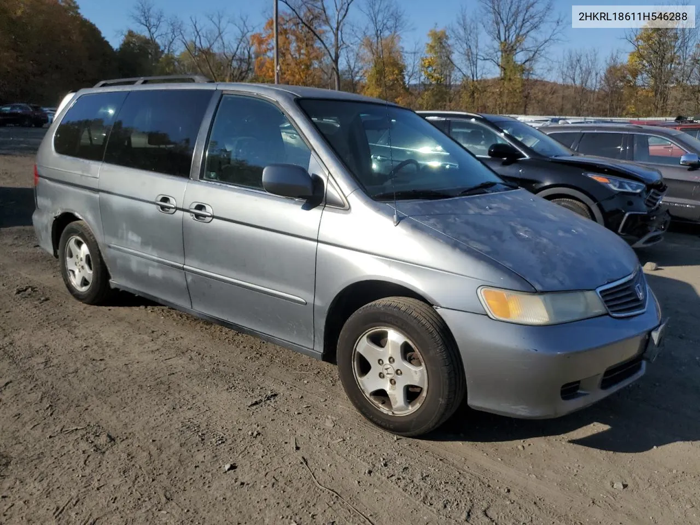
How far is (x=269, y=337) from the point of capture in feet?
12.1

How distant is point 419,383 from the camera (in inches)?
118

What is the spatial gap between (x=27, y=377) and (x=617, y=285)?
11.6 ft

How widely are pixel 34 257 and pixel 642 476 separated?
6.31 metres

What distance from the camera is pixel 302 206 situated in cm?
343

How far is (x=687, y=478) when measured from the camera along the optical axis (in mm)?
2850

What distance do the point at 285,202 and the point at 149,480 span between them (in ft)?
5.47

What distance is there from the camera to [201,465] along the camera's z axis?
2822 millimetres

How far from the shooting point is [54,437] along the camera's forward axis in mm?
3027

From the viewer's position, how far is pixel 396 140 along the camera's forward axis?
4.00 m

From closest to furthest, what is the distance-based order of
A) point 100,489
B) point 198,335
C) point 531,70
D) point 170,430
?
point 100,489
point 170,430
point 198,335
point 531,70

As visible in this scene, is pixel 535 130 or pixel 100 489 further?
pixel 535 130

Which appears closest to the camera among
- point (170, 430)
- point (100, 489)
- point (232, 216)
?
point (100, 489)

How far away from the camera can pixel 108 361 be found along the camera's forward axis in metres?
3.96

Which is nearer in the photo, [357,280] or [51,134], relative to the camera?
[357,280]

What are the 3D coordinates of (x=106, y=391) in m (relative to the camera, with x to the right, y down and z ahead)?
(-1.46, 0.77, 3.54)

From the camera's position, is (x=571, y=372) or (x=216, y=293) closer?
(x=571, y=372)

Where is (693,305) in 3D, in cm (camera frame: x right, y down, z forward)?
(317, 40, 546)

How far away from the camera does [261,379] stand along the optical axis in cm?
376

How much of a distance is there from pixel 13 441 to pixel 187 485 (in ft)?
3.35

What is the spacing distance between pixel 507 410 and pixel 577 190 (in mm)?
4999

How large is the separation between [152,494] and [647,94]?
4020cm

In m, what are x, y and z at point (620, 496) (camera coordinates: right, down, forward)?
(1.23, 1.06, 2.69)
